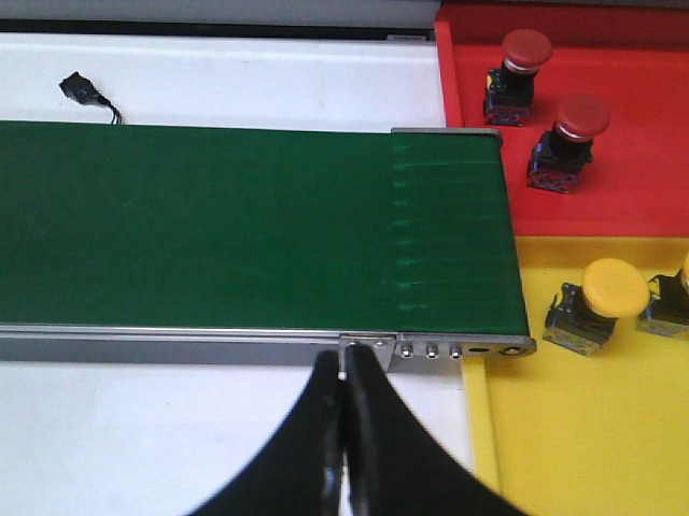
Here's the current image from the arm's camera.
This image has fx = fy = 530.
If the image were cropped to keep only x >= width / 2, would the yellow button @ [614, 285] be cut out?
no
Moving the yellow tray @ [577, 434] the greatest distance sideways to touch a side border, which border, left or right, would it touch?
left
